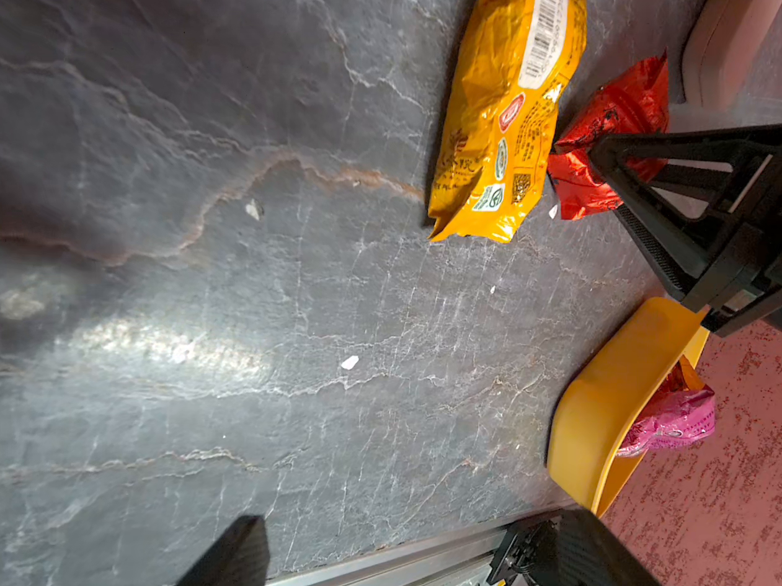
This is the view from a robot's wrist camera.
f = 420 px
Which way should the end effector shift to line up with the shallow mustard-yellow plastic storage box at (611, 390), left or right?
right
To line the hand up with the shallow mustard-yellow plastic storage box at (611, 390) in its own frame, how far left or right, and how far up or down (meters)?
0.184 to the right; 0.160 down
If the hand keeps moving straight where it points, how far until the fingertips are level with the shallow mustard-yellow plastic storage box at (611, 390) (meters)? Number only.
0.246
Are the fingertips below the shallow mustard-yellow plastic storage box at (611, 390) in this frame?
yes
